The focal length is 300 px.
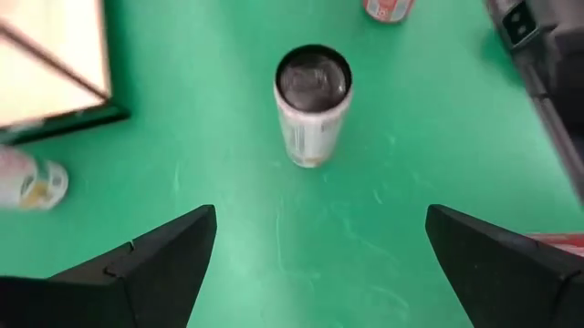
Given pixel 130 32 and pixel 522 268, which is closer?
pixel 522 268

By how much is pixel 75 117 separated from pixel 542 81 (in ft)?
1.878

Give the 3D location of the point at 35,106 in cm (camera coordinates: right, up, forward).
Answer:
(-28.8, 6.7, 32.3)

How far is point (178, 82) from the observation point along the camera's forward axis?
1.231ft

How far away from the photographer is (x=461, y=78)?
1.229ft

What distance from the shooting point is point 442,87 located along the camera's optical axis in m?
0.372

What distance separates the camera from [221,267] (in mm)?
321

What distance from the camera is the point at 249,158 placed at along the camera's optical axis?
352mm

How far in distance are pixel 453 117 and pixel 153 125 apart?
371mm

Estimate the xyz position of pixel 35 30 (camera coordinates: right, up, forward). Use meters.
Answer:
(-0.321, 0.168, 0.361)

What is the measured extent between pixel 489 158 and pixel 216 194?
0.328m

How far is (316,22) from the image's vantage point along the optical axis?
0.394 m

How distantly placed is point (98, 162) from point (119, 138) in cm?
3.8

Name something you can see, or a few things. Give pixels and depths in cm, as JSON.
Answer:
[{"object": "white can", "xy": [311, 104], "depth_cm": 20.8}]

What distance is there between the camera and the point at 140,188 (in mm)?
345

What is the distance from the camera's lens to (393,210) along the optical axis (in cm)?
33.5

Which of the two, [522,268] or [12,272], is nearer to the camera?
[522,268]
